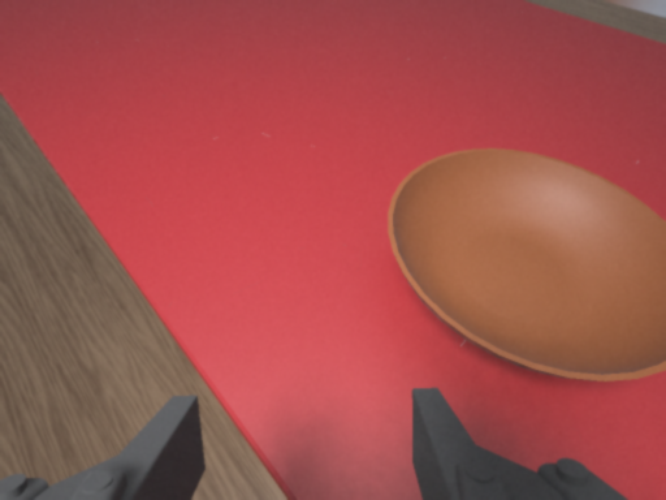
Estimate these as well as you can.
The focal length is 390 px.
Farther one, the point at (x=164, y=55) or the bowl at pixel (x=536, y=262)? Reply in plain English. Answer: The point at (x=164, y=55) is the farther one.
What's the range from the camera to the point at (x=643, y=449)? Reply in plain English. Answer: Roughly 193 mm from the viewpoint.
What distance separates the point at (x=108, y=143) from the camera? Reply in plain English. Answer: About 344 mm from the camera.
